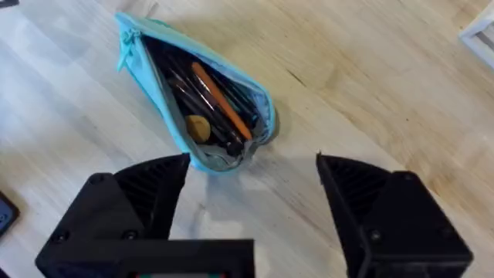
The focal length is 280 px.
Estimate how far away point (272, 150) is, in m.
0.373
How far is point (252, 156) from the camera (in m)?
0.373
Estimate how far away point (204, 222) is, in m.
0.370
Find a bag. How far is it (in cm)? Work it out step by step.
Position in the image: (258, 104)
Edges: (139, 17), (252, 155)
Apparent span = √((252 − 139)² + (155 − 17)²) = 178 px
Actual span ≈ 20.9 cm
Depth = focal length × actual span ÷ apparent span = 280 × 20.9 ÷ 178 = 32.9 cm
